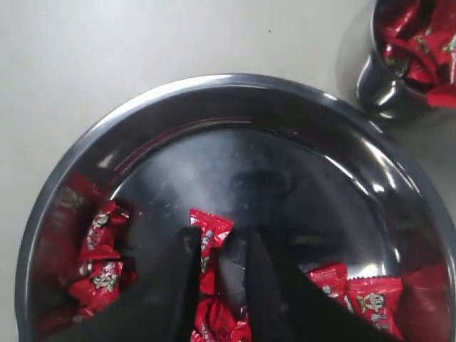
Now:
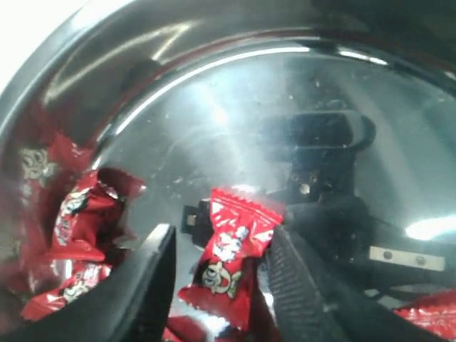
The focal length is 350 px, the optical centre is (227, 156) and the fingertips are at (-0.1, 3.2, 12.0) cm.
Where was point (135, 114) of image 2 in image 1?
[137, 166]
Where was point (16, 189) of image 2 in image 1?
[56, 216]
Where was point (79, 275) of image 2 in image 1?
[102, 269]
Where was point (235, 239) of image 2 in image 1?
[205, 237]
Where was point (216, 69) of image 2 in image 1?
[186, 139]
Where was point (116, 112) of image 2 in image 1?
[126, 165]
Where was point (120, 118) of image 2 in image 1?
[127, 169]
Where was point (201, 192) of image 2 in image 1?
[182, 212]
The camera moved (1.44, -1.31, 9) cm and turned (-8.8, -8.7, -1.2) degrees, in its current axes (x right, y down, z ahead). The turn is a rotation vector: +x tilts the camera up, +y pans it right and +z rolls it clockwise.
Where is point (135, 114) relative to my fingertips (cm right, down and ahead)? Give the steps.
Match in image 1: (137, 166)
Lens distortion: small
With the camera's turn undone = (137, 166) rotated by (8.8, 8.7, 1.2) degrees = (192, 111)
Parallax in x = 192 - 135 = 57 px
Pixels from centre = 192 - 227 = -35 px
Depth = (focal length * move right - pixels from centre * move ahead) / parallax = (350 * 1.44 - (-35) * 9) / 57 = (504 - (-315)) / 57 = 819 / 57 = 14.4 cm
Right of the camera = (x - centre x) * depth / focal length = (135 - 227) * 14.4 / 350 = -3.8 cm
Down from the camera = (y - centre y) * depth / focal length = (114 - 156) * 14.4 / 350 = -1.7 cm
Offset = (right, down, depth) - fingertips = (-3.8, -1.7, 14.4) - (-0.1, 3.2, 12.0) = (-3.7, -4.9, 2.4) cm
Between the fingers? no
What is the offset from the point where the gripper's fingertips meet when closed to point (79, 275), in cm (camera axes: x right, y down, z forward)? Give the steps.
Match in image 1: (102, 269)
Lens distortion: small
With the camera's turn undone = (102, 269) rotated by (8.8, 8.7, 1.2) degrees = (161, 207)
Parallax in x = 161 - 79 = 82 px
Pixels from centre = 161 - 227 = -66 px
Depth = (focal length * move right - pixels from centre * move ahead) / parallax = (350 * 1.44 - (-66) * 9) / 82 = (504 - (-594)) / 82 = 1098 / 82 = 13.4 cm
Right of the camera = (x - centre x) * depth / focal length = (79 - 227) * 13.4 / 350 = -5.7 cm
Down from the camera = (y - centre y) * depth / focal length = (275 - 156) * 13.4 / 350 = 4.6 cm
Offset = (right, down, depth) - fingertips = (-5.7, 4.6, 13.4) - (-0.1, 3.2, 12.0) = (-5.6, 1.4, 1.4) cm
Between the fingers? no
